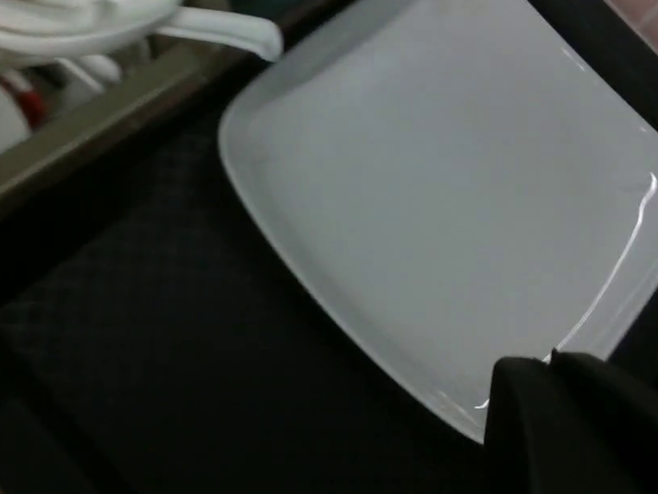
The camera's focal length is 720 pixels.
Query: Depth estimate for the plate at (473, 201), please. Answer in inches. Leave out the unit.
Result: 16
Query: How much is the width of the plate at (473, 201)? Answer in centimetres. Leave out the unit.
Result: 24
